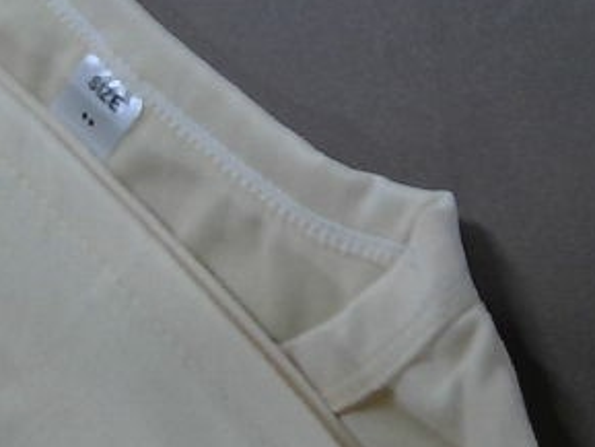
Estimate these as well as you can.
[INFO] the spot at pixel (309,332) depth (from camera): 19 centimeters
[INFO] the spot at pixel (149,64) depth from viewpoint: 21 centimeters
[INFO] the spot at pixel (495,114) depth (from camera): 18 centimeters
